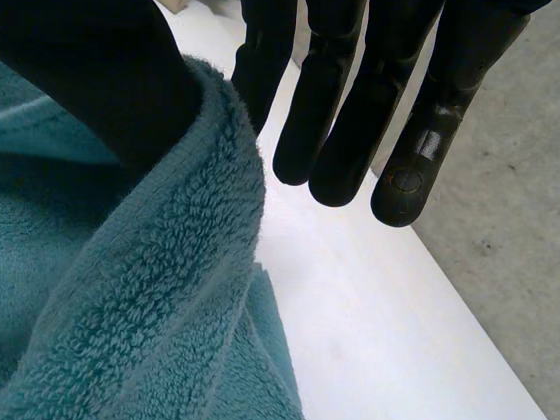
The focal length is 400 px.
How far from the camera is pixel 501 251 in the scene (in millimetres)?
572

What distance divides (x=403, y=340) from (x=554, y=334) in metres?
0.282

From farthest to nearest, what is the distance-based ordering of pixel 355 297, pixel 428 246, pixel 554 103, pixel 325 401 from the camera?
pixel 428 246 → pixel 554 103 → pixel 355 297 → pixel 325 401

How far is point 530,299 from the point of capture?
55.7 centimetres

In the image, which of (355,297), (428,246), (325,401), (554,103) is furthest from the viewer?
(428,246)

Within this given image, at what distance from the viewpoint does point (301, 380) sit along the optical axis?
0.957 ft

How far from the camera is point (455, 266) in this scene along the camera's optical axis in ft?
2.007

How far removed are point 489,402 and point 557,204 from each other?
0.273 meters

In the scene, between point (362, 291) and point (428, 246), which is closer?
point (362, 291)

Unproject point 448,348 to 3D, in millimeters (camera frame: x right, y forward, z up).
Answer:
(206, 477, -169)

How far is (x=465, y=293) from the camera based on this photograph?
23.88 inches

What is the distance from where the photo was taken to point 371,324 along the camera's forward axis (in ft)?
1.297

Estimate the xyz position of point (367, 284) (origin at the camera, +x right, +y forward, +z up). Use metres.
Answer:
(0.097, 0.438, -0.083)

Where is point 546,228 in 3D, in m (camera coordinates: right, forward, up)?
(0.364, 0.536, -0.025)

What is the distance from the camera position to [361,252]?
0.470 metres

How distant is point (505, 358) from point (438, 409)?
0.267 metres

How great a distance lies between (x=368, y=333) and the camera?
38.3cm

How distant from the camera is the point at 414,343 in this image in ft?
1.411

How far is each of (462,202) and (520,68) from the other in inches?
7.76

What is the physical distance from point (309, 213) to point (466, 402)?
10.69 inches

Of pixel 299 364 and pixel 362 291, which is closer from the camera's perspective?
pixel 299 364

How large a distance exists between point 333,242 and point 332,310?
0.308 feet

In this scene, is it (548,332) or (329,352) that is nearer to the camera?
(329,352)
